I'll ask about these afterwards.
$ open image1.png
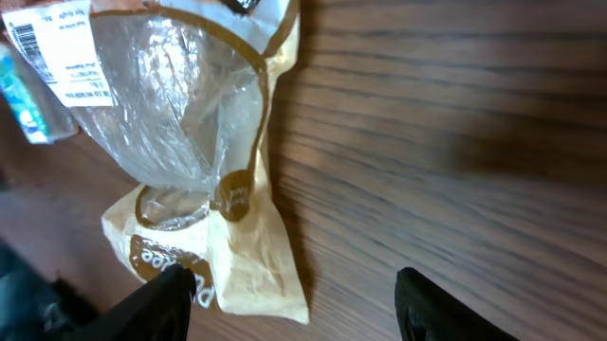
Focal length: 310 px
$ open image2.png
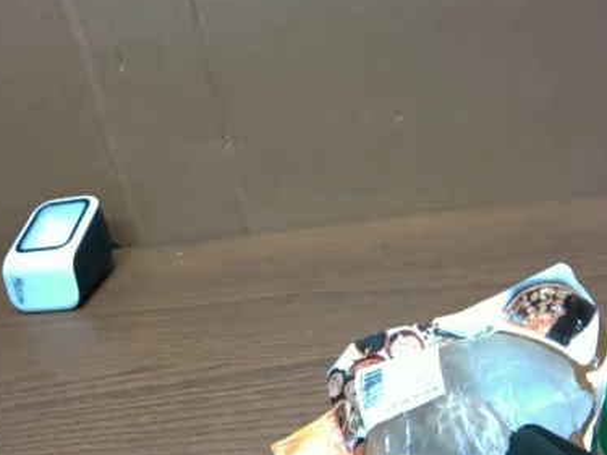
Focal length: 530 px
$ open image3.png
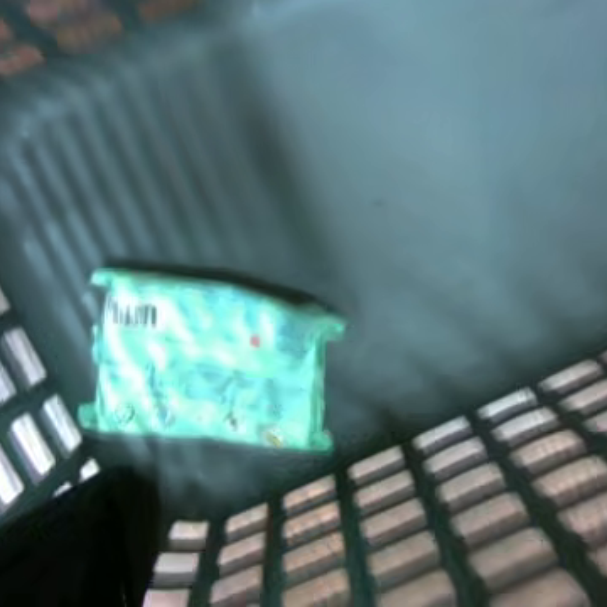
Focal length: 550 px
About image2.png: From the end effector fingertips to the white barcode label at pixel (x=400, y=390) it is 18.4 centimetres.
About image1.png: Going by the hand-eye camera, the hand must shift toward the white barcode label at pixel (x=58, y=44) up.
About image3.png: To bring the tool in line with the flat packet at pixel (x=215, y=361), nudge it left.
